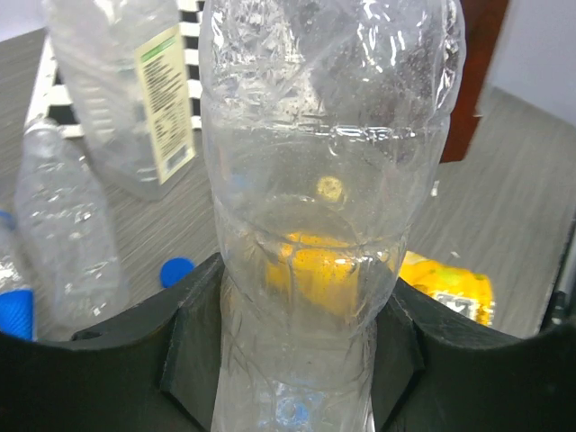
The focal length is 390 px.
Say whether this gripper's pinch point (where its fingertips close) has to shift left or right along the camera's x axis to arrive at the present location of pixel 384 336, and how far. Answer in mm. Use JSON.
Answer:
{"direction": "right", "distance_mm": 24}

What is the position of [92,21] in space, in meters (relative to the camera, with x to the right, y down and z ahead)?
(-0.127, -0.127, 0.255)

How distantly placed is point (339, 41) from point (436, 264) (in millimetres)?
284

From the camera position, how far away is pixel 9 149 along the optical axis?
40.3 cm

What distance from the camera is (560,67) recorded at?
1.853ft

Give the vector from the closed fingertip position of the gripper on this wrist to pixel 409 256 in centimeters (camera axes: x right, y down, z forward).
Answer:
(10.1, 1.6, 17.5)

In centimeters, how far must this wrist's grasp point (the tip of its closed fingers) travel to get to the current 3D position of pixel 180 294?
5.5

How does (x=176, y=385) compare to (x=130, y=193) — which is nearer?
(x=176, y=385)

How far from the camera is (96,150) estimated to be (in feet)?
1.183

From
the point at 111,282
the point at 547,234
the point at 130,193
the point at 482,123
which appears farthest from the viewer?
the point at 482,123

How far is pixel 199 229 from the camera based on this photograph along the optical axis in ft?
1.227

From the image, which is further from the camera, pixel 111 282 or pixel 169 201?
pixel 169 201

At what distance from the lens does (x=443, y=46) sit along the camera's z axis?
0.227 ft

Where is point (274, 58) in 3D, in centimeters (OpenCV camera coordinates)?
(-0.2, -2.8, 6.9)

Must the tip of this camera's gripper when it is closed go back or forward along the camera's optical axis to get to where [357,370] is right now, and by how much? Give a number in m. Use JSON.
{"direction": "back", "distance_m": 0.049}

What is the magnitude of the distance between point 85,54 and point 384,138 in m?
0.274

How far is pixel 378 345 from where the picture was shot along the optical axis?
109 millimetres

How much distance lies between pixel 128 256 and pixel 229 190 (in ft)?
0.986

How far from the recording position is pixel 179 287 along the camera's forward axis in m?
0.110

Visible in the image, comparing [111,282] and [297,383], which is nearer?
[297,383]

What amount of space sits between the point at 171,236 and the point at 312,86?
1.049 ft

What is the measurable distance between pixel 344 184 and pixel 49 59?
561mm

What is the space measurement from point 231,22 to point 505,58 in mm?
673

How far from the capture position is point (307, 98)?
0.226ft

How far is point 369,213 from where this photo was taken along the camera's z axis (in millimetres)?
77

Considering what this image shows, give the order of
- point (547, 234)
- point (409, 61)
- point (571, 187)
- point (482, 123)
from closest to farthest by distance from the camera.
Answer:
1. point (409, 61)
2. point (547, 234)
3. point (571, 187)
4. point (482, 123)

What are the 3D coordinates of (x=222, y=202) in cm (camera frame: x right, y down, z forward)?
(-1.4, -0.3, 8.2)
